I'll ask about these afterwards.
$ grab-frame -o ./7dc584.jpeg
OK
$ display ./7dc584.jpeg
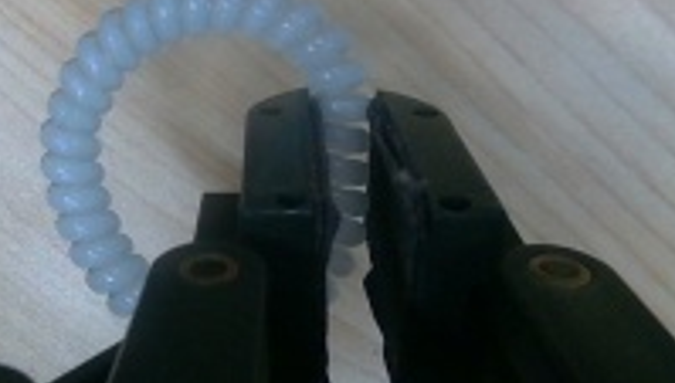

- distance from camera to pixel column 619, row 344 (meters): 0.066
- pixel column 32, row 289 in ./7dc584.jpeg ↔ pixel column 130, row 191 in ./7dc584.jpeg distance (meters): 0.031
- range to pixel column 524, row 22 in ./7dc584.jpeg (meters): 0.167
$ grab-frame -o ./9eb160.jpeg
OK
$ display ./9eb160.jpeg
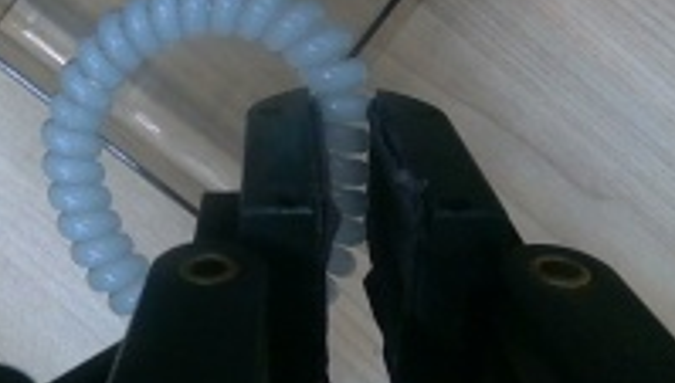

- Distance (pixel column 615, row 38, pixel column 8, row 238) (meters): 0.180
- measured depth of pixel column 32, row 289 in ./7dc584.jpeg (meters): 0.161
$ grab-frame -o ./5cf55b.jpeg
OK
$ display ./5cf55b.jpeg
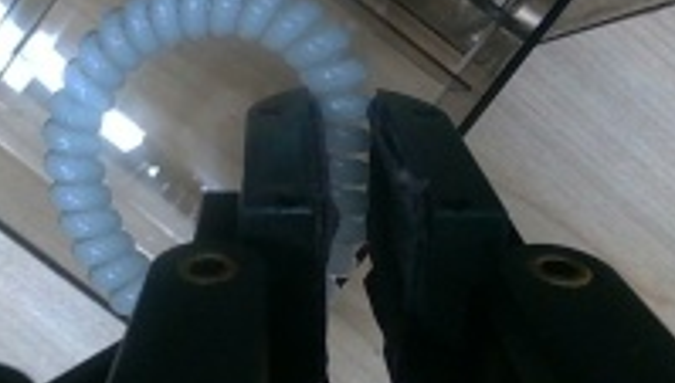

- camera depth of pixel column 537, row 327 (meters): 0.068
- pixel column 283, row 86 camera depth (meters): 0.177
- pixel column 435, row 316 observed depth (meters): 0.081
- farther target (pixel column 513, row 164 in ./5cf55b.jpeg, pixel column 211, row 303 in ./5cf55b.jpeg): pixel column 513, row 164 in ./5cf55b.jpeg
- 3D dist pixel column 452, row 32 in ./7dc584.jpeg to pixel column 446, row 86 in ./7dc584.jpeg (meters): 0.012
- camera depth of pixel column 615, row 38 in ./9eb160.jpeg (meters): 0.216
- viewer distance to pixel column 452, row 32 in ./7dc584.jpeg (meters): 0.165
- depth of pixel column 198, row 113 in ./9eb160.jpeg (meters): 0.203
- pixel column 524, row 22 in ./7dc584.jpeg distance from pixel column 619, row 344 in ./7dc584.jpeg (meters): 0.114
